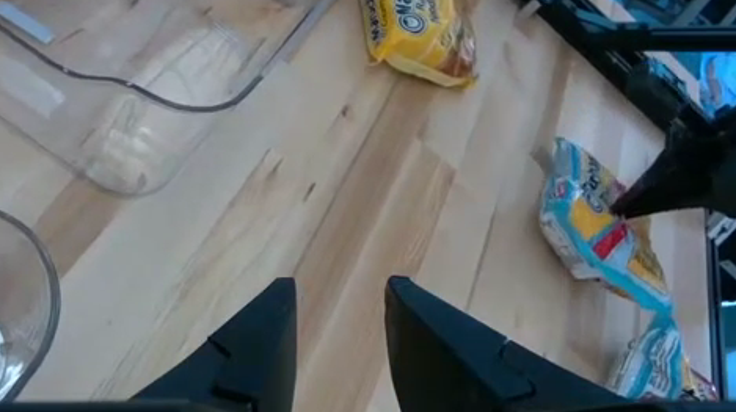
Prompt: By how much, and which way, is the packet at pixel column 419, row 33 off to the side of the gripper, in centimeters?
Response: Should be 8.6 cm right.

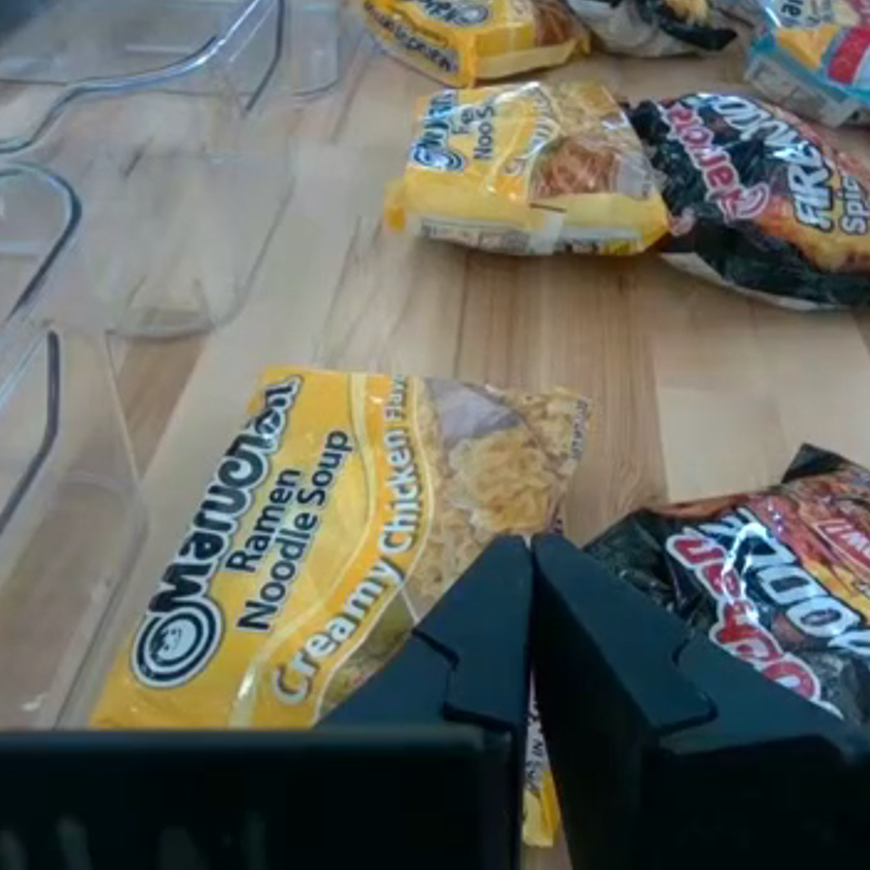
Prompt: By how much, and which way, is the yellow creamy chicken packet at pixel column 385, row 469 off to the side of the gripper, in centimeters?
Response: Should be 2.9 cm left.

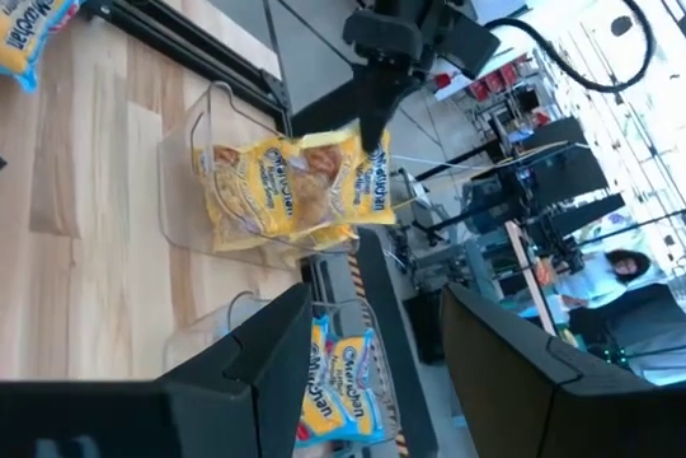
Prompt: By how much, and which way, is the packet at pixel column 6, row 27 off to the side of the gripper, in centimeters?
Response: Should be 29.5 cm left.

